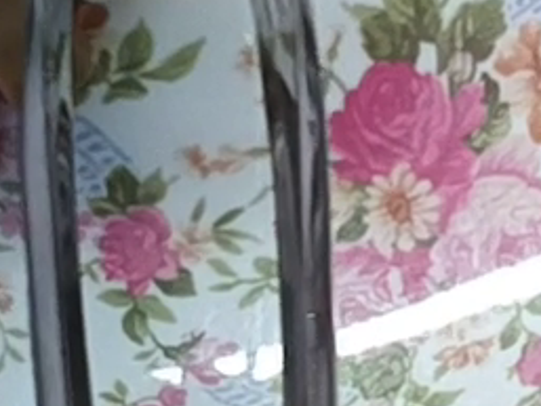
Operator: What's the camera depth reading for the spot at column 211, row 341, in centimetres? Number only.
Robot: 15.0
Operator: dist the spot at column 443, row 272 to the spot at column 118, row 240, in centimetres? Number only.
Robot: 6.9
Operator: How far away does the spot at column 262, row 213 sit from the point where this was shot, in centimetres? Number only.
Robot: 14.2
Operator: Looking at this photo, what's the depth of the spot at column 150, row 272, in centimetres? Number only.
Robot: 14.4
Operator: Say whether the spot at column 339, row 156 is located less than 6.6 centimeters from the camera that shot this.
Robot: no
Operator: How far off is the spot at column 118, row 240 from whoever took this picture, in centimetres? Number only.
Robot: 14.1
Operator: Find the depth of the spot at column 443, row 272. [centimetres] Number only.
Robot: 15.0
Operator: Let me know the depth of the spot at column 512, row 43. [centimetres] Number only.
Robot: 13.6
